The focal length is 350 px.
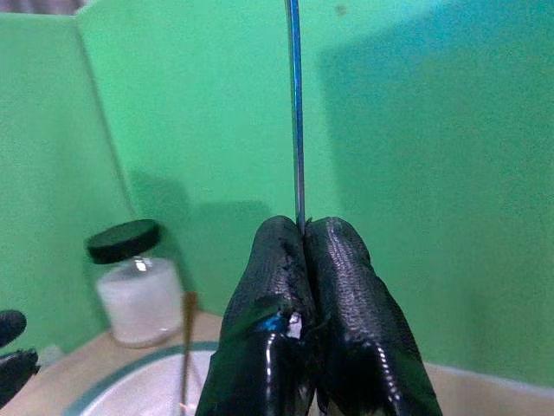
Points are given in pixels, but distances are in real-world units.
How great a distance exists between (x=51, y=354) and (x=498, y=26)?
0.605 meters

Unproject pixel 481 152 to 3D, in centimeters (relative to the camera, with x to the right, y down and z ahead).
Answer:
(15.2, -4.1, 25.9)

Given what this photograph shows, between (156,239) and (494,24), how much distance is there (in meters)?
0.425

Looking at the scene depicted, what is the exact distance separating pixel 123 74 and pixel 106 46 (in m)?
0.043

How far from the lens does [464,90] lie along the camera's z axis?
252mm

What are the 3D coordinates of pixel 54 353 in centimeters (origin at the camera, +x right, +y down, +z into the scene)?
(-30.3, 19.9, 47.9)

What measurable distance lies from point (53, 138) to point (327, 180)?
38.9cm

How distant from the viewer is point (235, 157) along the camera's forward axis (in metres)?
0.399

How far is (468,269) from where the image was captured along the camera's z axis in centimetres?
29.4

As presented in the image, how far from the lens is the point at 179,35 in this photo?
38.5cm

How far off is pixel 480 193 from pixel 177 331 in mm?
418

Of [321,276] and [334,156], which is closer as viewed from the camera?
[321,276]

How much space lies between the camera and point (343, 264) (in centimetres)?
7.2

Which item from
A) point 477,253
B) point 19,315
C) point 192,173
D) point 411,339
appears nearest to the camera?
point 411,339

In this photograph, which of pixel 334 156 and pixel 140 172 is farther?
pixel 140 172

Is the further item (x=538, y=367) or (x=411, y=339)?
(x=538, y=367)

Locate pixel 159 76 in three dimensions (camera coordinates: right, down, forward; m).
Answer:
(-0.142, -0.158, 0.424)

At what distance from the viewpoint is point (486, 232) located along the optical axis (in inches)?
10.87

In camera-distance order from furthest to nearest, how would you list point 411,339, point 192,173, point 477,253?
1. point 192,173
2. point 477,253
3. point 411,339

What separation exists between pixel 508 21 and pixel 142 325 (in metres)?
0.498

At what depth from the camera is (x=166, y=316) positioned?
0.484 metres

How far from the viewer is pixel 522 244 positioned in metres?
0.265

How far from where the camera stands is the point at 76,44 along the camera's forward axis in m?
0.496
